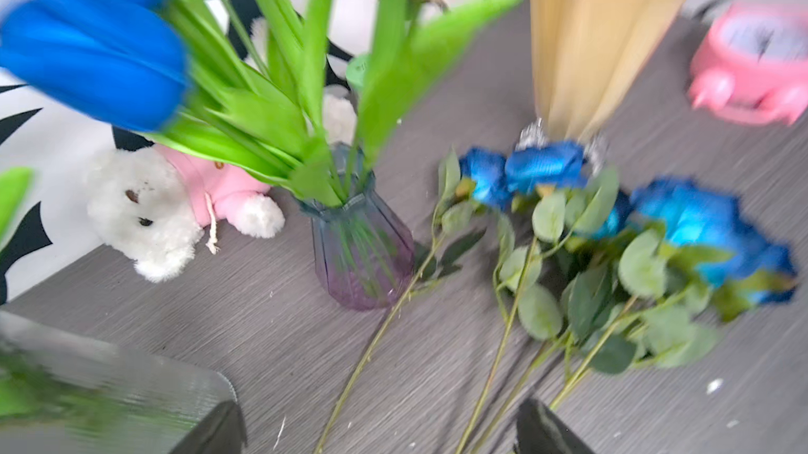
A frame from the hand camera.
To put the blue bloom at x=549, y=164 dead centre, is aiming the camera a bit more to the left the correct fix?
No.
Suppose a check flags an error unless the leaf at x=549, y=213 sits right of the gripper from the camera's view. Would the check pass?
Yes.
